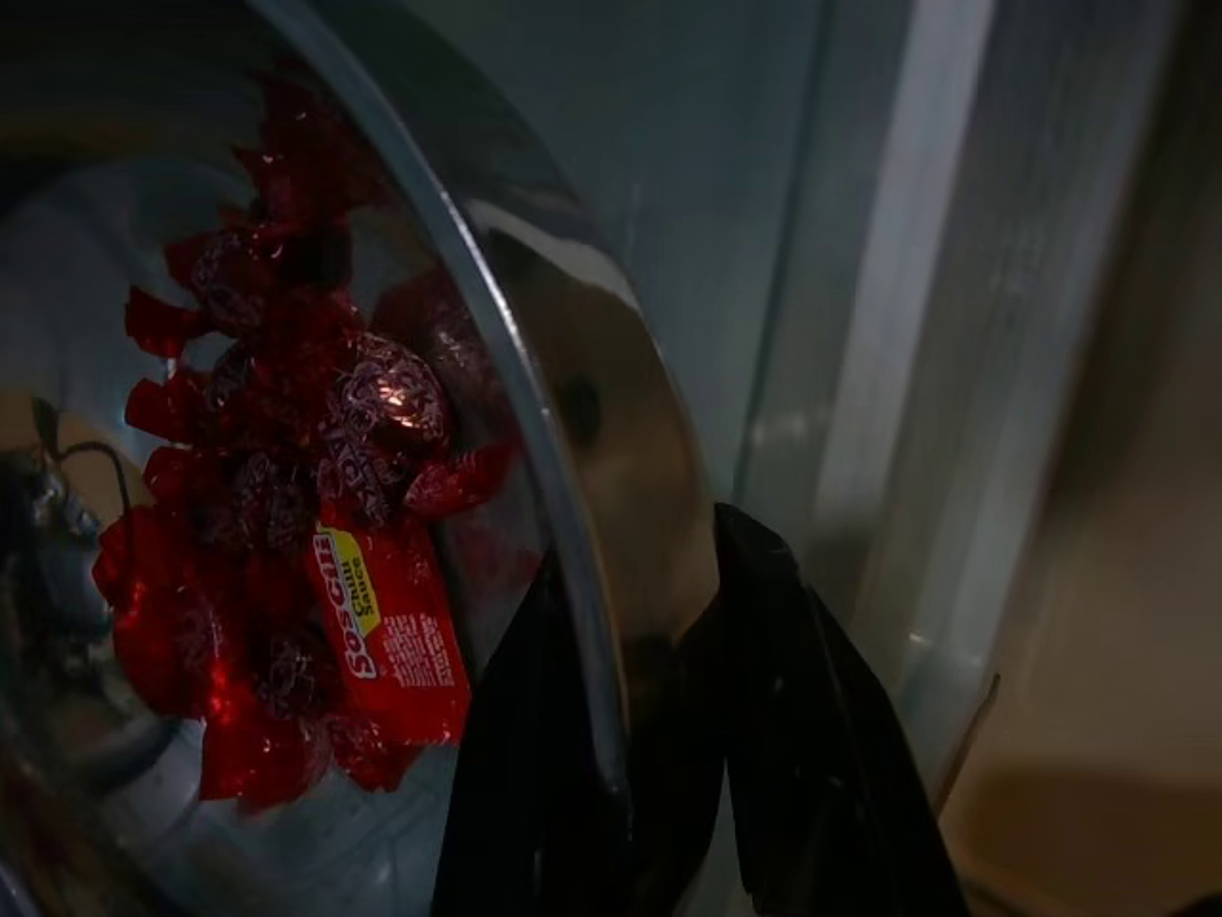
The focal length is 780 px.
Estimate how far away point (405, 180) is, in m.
0.063
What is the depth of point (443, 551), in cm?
13.4
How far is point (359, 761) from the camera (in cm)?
15.3
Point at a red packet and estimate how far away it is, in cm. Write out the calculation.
Position in the image: (379, 583)
Edges: (362, 529), (425, 744)
Span in the image = √((425 − 362)² + (744 − 529)²) = 224 px
Real span ≈ 4.3 cm
Depth = focal length × real span / span in the image = 780 × 4.3 / 224 = 15.0 cm
